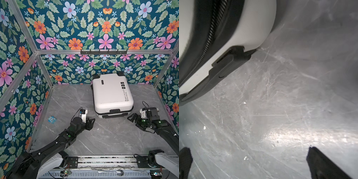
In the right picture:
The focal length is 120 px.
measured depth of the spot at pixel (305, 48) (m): 0.161
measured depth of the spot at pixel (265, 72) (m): 0.193
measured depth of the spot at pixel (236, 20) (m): 0.094
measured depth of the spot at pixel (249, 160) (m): 0.245
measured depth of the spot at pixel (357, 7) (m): 0.133
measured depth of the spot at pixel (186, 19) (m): 0.066
